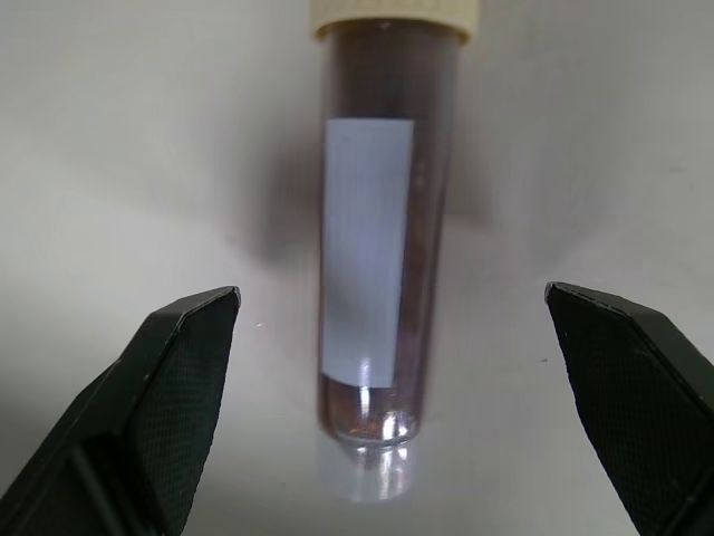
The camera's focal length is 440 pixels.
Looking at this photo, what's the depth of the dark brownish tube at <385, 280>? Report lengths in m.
Looking through the camera, the dark brownish tube at <385, 280> is about 0.097 m away.
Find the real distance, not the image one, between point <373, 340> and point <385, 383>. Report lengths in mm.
Straight-line distance, point <373, 340> to point <385, 383>: 12 mm.
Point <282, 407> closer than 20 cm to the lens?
yes
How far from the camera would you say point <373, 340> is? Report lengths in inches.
The z-distance from the camera to point <373, 340> is 4.0 in.
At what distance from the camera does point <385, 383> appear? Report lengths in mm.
In this image, the depth of point <385, 383> is roughly 105 mm.
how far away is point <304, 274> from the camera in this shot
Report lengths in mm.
Relative to the camera, point <304, 274> sits at a depth of 123 mm.
